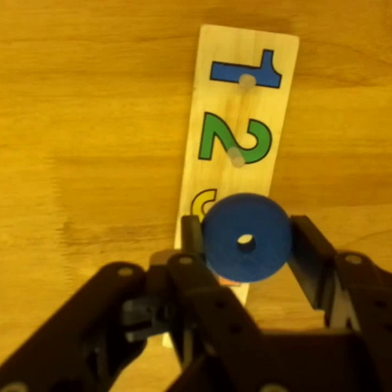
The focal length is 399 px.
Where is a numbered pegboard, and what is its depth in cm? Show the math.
Location: (239, 106)
Opposite edges: (186, 135), (279, 147)
Apparent span = sqrt((279 - 186)**2 + (147 - 135)**2) = 94 px
Real span ~ 5.7 cm
Depth = focal length * real span / apparent span = 399 * 5.7 / 94 = 24.2 cm
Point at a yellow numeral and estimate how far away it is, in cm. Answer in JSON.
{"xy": [197, 205], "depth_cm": 25.7}
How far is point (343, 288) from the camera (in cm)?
11.1
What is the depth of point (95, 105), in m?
0.23
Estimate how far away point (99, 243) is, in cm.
26.9
